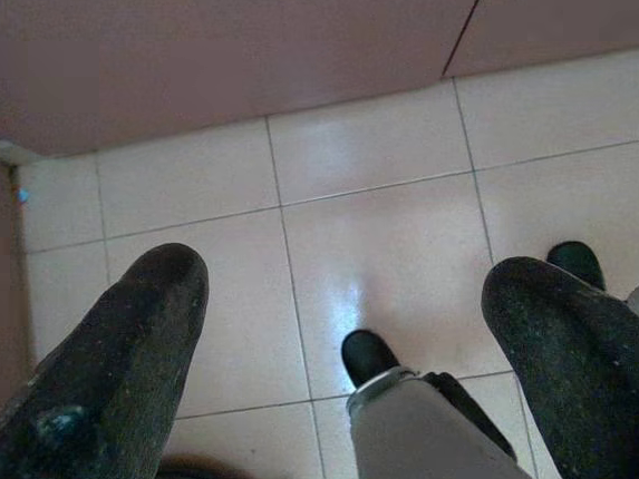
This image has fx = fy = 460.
| the spot at (378, 258) depth value | 676 mm |
| the spot at (341, 243) distance from viewpoint | 684 mm |
| camera depth of the spot at (594, 163) | 659 mm |
| the spot at (515, 206) depth estimate | 668 mm |
| the spot at (36, 251) z-depth | 706 mm |
| distance from camera to the spot at (404, 224) | 675 mm |
